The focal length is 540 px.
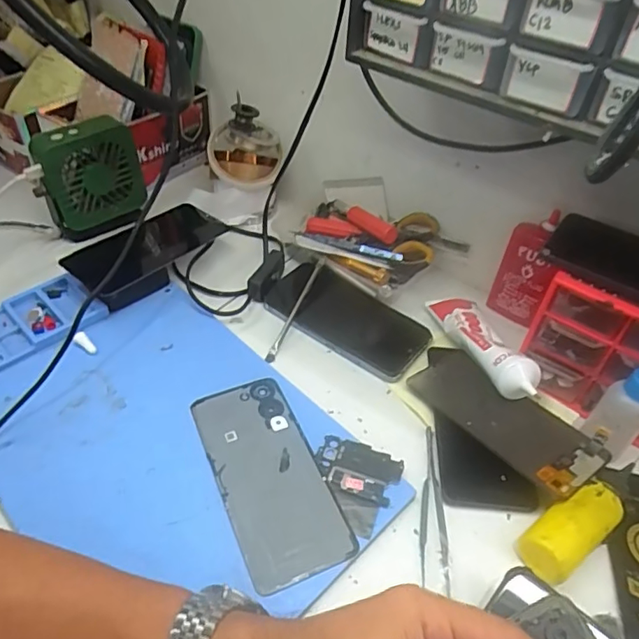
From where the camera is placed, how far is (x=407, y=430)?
1.447 ft

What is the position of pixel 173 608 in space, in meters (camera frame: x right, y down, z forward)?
(-0.072, 0.142, 0.266)

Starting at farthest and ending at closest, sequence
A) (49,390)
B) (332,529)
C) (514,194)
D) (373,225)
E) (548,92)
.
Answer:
(373,225), (514,194), (49,390), (332,529), (548,92)

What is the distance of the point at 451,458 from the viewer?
0.421m

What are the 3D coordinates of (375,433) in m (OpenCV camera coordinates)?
(0.046, 0.093, 0.439)

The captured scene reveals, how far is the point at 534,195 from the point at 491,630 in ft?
1.225

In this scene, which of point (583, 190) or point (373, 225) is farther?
point (373, 225)

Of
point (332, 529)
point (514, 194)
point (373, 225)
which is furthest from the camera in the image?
point (373, 225)

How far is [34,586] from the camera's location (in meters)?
0.276

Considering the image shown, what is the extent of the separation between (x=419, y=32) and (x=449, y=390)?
0.275m

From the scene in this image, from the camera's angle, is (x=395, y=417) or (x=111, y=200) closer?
(x=395, y=417)

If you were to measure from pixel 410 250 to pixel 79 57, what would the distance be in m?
0.339

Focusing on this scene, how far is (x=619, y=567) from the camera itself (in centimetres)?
37.5

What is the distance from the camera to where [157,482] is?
15.25 inches

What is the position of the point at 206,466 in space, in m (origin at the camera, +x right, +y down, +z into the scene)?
(-0.083, 0.108, 0.395)

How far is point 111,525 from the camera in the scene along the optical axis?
367 millimetres

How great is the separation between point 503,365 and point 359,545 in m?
0.179

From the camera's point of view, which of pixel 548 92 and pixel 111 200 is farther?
pixel 111 200

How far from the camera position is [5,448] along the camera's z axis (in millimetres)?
396

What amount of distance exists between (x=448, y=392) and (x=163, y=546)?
0.828ft

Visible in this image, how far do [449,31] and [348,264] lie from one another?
0.239 metres

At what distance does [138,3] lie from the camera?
0.566m

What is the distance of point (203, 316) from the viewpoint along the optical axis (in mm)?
510
